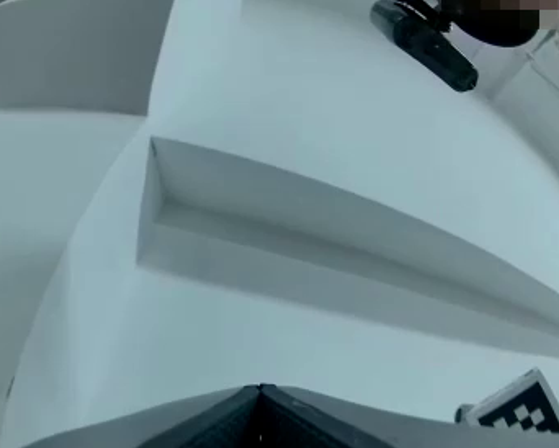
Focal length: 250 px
The camera sees point (170, 362) at a depth of 31.9 centimeters.
The distance from the camera to point (326, 218) comes out to 45.5 centimeters.
Along the camera's viewing axis, point (399, 164) is 45.2 centimeters out.
In this photo, of point (290, 340) and point (133, 336), the more distant one is point (290, 340).
The nearer to the camera, of point (128, 406) and point (389, 213), is point (128, 406).
